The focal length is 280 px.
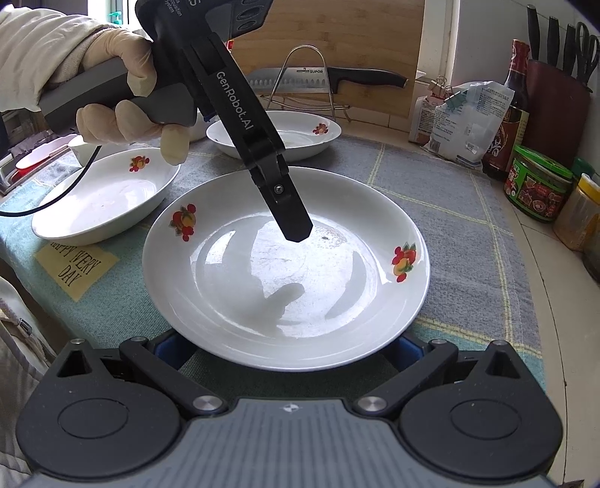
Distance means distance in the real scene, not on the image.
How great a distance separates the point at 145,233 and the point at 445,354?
238 mm

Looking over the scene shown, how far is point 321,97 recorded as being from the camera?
1.360 ft

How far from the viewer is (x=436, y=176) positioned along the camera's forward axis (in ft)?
1.071

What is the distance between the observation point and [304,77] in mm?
402

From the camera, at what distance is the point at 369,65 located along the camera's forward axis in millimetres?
365

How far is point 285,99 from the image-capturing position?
450mm

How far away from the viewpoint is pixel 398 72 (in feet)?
1.155

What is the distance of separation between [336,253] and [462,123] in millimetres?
345

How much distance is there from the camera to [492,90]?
0.273 metres

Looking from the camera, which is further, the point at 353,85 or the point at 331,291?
the point at 353,85

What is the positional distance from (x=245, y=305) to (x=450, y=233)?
0.663 feet

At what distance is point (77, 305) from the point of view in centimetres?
16.2

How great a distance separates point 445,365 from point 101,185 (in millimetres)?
374

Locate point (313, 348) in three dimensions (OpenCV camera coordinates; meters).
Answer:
(0.011, 0.043, 0.126)

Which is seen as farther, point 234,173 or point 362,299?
point 234,173

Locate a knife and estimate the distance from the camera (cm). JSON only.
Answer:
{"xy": [365, 76], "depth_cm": 35.8}

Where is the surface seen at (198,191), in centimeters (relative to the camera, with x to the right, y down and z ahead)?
(-6.5, -4.6, 18.6)
